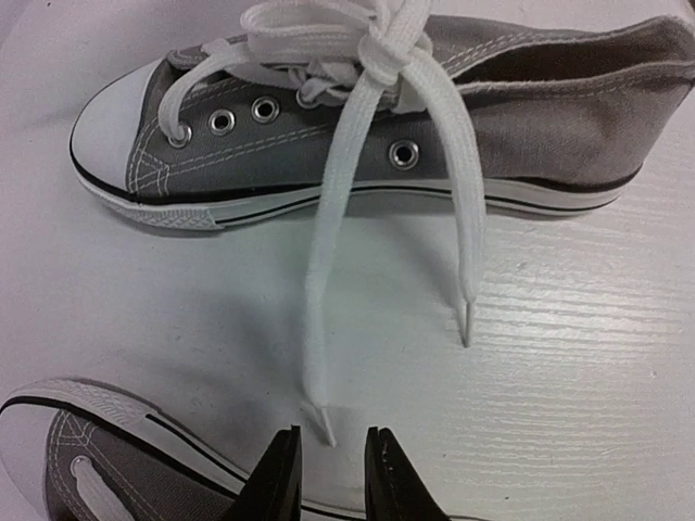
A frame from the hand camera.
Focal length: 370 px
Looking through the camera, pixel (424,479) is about 11.8 cm away.
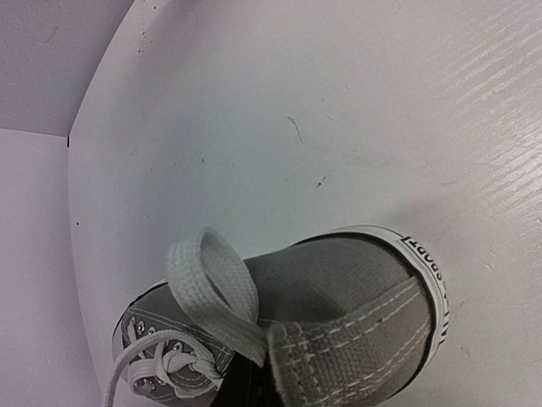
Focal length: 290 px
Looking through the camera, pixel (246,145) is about 16.1 cm away.
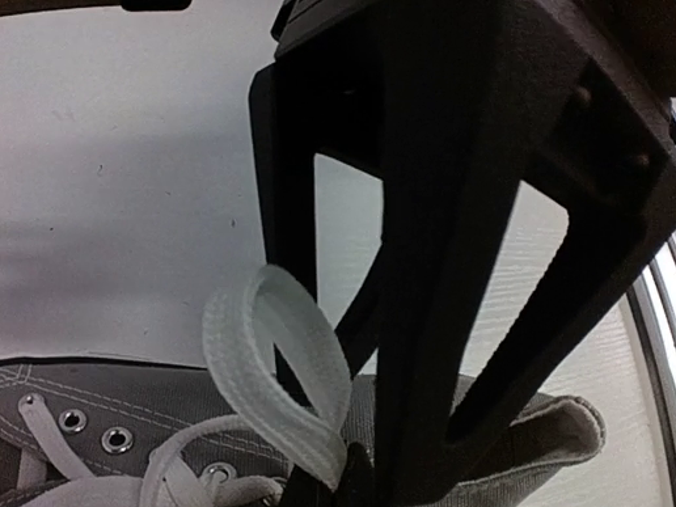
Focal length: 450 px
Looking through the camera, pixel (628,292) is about 22.9 cm away.
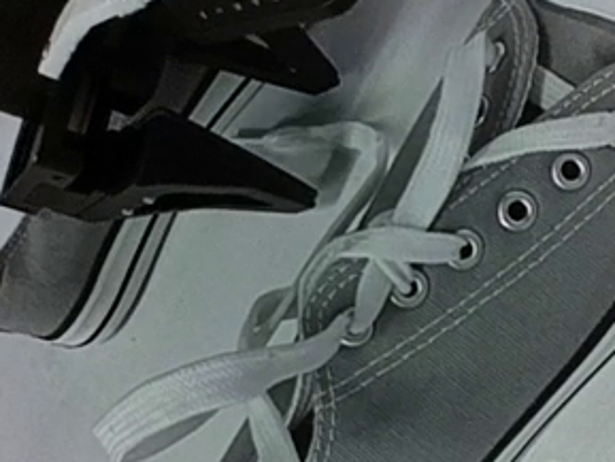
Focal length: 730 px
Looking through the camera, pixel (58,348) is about 34.8 cm away.
